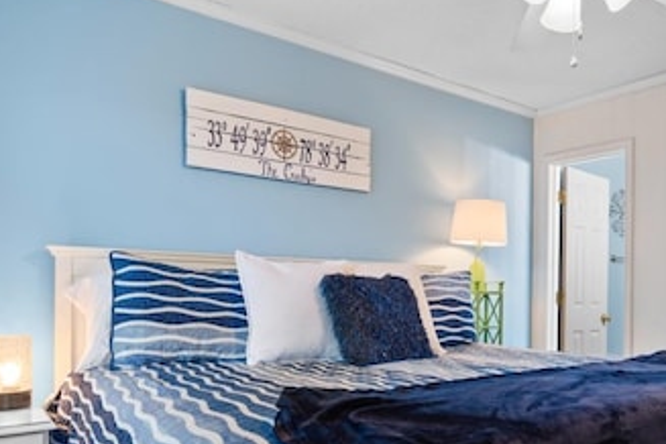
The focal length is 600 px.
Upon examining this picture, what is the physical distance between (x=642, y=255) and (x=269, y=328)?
2.31m

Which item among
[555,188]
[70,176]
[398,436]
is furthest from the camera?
[555,188]

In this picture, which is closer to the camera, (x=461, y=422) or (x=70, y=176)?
(x=461, y=422)

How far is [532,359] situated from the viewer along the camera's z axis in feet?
7.54

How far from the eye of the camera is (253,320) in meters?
2.42

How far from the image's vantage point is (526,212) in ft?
13.8

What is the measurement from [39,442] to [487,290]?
266 cm

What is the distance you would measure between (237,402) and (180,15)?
2075 mm

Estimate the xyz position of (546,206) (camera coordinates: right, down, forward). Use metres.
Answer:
(1.54, -0.11, 4.16)

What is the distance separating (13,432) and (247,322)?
0.82 meters

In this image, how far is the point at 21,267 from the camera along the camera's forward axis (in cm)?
261

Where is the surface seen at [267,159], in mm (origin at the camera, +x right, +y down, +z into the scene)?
(-294, -297, 3173)

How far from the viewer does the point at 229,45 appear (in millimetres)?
3145

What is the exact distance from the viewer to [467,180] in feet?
12.8

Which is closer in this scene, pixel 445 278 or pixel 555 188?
pixel 445 278

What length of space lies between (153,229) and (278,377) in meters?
1.20

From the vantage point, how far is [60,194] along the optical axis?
107 inches

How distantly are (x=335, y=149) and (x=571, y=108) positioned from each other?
70.0 inches

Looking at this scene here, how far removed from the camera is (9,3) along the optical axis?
268cm

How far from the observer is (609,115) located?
12.1ft

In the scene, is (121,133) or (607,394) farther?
(121,133)

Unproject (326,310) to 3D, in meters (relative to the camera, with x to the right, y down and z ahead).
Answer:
(-0.01, 0.36, 2.46)

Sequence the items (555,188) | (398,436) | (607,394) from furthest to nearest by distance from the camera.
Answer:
(555,188)
(607,394)
(398,436)
